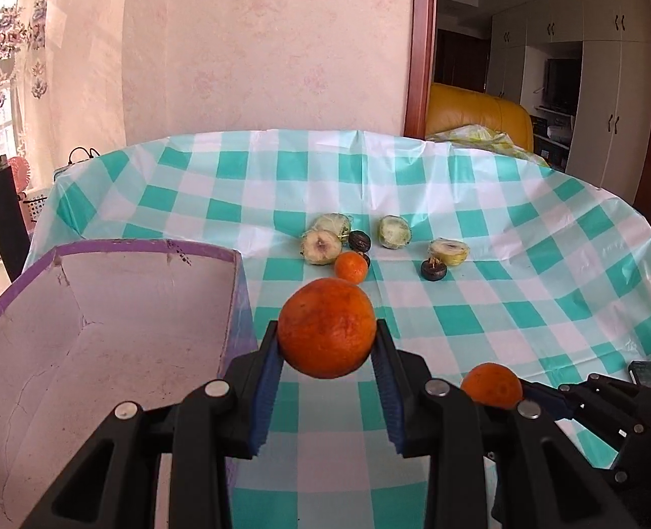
Figure out whether the surface at column 558, row 107 or the open purple box at column 78, row 325 is nearer the camera.
Should be the open purple box at column 78, row 325.
How far is the surface at column 573, row 272 from where the picture was taken?
39.3 cm.
Which is the closer of the two, the surface at column 443, row 358 or the surface at column 315, row 221?
the surface at column 443, row 358
What's farther from the viewpoint: the surface at column 99, row 56 or the surface at column 561, row 196?
The surface at column 99, row 56 lies farther out.
distance the surface at column 561, row 196 and the open purple box at column 78, row 325
Somewhere around 80.7 cm.
Please determine how far apart the surface at column 558, row 107 and the surface at column 439, row 338 are.
About 330.6 cm.
Work out how far the surface at column 439, row 338 is from the camera's viewpoint.
It's roughly 34.6 cm from the lens.
Q: distance between the surface at column 315, row 221 and the surface at column 573, row 272?
Estimated: 46.0 cm.
